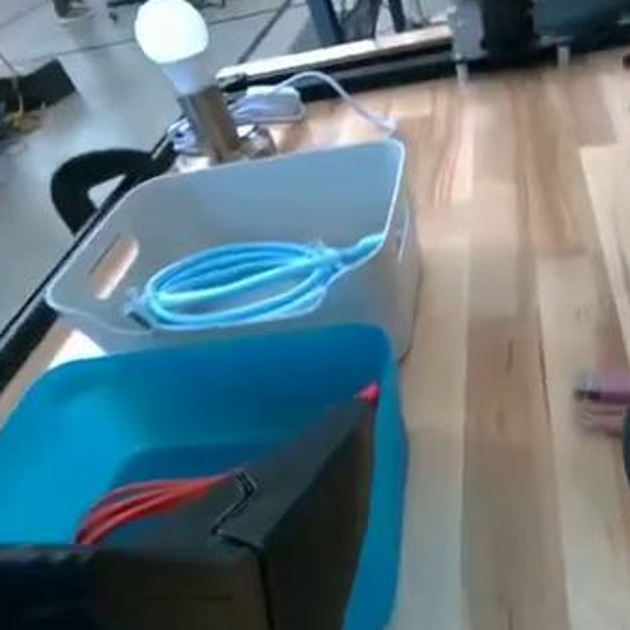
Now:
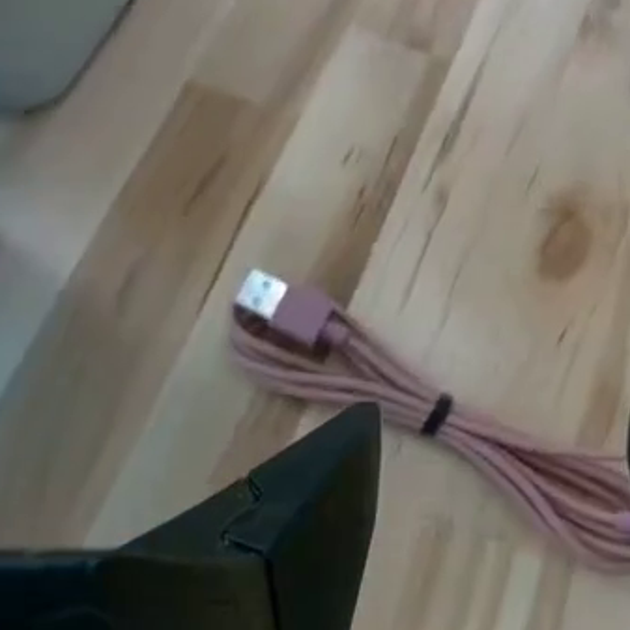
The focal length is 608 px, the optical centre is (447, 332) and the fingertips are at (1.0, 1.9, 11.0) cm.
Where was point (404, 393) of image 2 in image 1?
out of view
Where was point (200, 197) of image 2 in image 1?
[512, 364]
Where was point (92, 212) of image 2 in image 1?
[456, 394]
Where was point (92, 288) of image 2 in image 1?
[481, 430]
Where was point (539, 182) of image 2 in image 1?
out of view
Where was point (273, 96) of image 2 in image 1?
[519, 307]
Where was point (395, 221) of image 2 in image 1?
[628, 329]
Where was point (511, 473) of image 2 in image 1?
out of view
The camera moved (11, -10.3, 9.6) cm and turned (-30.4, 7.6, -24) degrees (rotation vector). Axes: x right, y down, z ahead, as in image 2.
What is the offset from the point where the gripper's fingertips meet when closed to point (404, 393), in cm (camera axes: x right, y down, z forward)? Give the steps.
Match in image 1: out of view, so can't triangulate
Estimated depth ≈ 20.3 cm
Right of the camera = (x − centre x) × depth ÷ focal length = (404 − 447) × 20.3 ÷ 608 = -1.4 cm
Down from the camera = (y − centre y) × depth ÷ focal length = (393 − 332) × 20.3 ÷ 608 = 2.0 cm
Offset = (right, down, depth) − fingertips = (-1.4, 2.0, 20.3) − (1.0, 1.9, 11.0) = (-2.4, 0.1, 9.3) cm
Between the fingers? no
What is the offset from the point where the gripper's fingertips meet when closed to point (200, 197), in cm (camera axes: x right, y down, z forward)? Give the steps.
Match in image 1: (512, 364)
Lens distortion: small
Corrected for the turn = (512, 364) rotated by (30.4, -7.6, 24) degrees = (487, 38)
Parallax in x = 487 − 200 = 287 px
Pixels from centre = 487 − 447 = 40 px
Depth = (focal length × move right − pixels from centre × move ahead) ÷ parallax = (608 × 11 − 40 × 9.6) ÷ 287 = (6688 − 384) ÷ 287 = 6304 ÷ 287 = 22.0 cm
Right of the camera = (x − centre x) × depth ÷ focal length = (200 − 447) × 22.0 ÷ 608 = -8.9 cm
Down from the camera = (y − centre y) × depth ÷ focal length = (197 − 332) × 22.0 ÷ 608 = -4.9 cm
Offset = (right, down, depth) − fingertips = (-8.9, -4.9, 22.0) − (1.0, 1.9, 11.0) = (-9.9, -6.8, 11.0) cm
Between the fingers? no
